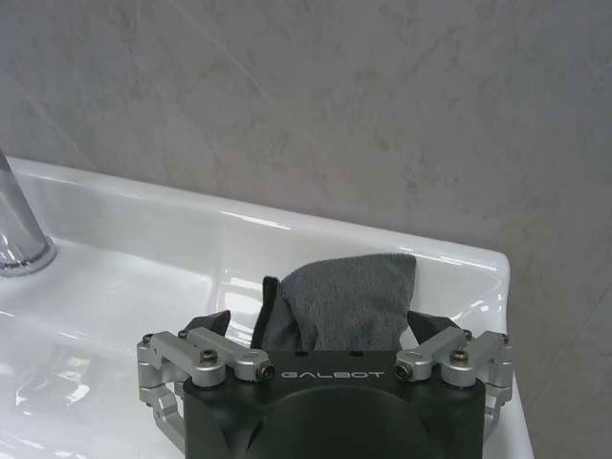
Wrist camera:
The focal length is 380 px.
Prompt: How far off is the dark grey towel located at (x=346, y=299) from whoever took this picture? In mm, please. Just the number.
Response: 231

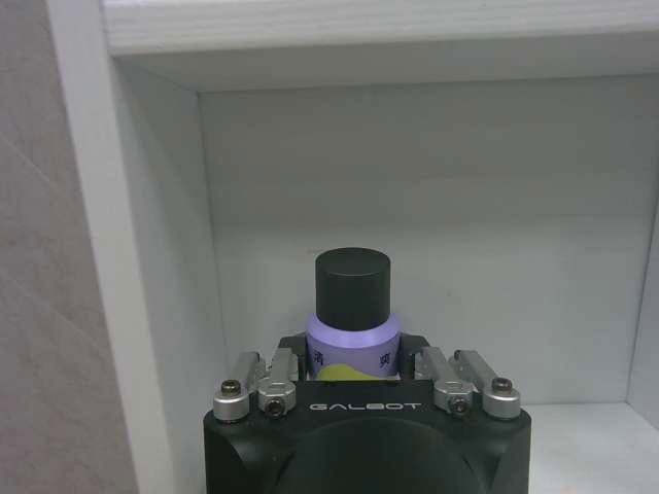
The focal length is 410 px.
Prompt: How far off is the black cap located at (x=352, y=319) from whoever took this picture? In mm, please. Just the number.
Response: 179

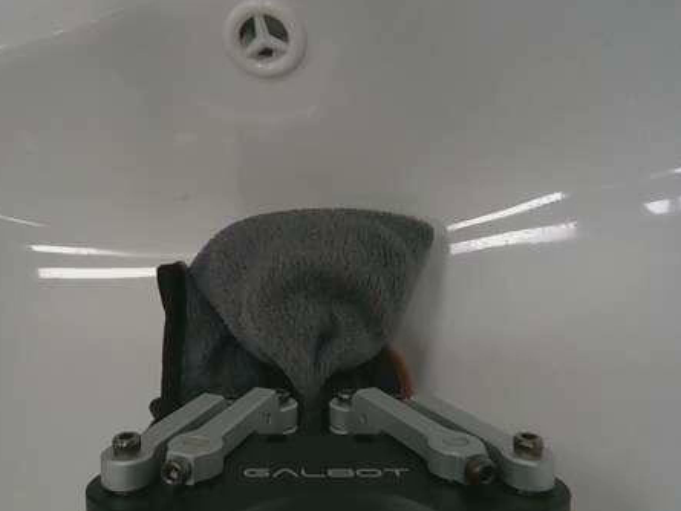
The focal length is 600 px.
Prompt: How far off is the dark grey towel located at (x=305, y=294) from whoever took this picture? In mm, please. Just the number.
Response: 175

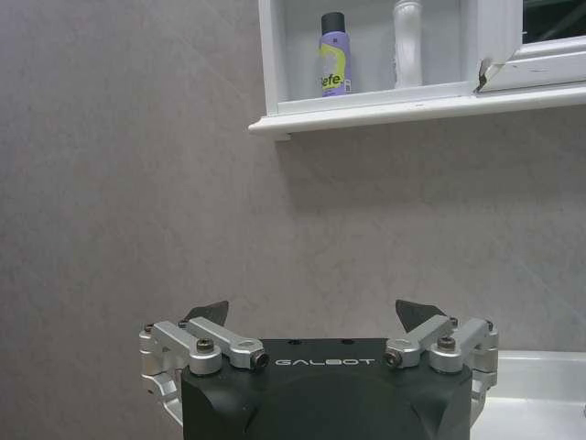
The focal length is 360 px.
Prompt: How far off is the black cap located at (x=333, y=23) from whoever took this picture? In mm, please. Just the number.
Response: 496

